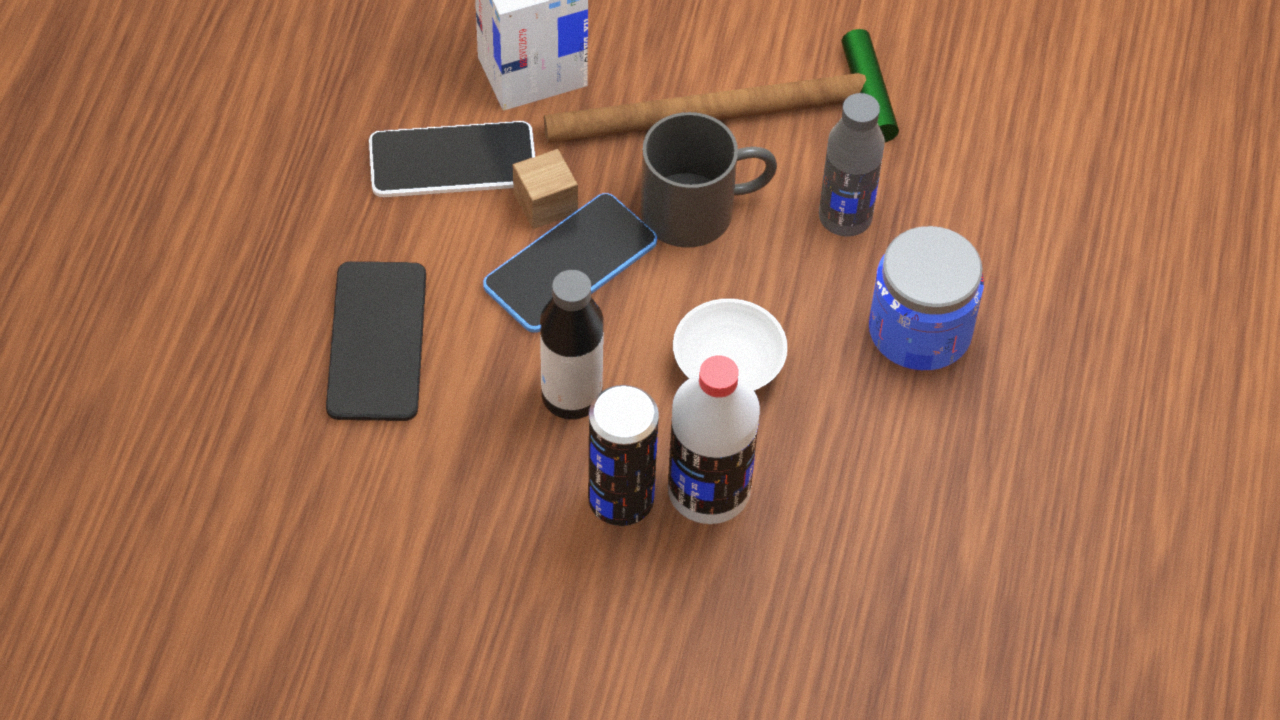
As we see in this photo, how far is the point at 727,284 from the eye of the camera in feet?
7.349

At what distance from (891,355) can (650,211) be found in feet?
0.790

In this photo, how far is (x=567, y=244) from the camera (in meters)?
2.249

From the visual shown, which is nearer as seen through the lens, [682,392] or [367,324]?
[682,392]

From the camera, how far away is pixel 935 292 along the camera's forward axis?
2123 mm

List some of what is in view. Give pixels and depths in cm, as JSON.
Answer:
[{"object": "jar", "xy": [926, 298], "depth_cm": 212.0}]

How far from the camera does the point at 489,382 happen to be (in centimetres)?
218.1

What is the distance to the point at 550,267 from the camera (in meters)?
2.236

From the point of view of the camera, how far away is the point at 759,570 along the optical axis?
208.9 centimetres

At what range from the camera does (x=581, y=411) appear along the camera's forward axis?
2154 millimetres

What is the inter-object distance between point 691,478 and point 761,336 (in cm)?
18.7

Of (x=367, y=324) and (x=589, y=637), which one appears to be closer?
(x=589, y=637)

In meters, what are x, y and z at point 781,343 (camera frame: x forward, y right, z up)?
(2.178, 0.117, 0.014)

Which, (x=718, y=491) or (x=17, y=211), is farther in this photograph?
(x=17, y=211)

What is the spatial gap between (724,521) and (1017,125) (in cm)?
48.8

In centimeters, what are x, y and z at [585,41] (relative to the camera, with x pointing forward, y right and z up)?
(230.2, -4.8, 27.8)

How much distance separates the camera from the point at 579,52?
2.311 meters

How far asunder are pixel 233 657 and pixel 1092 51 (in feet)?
3.125
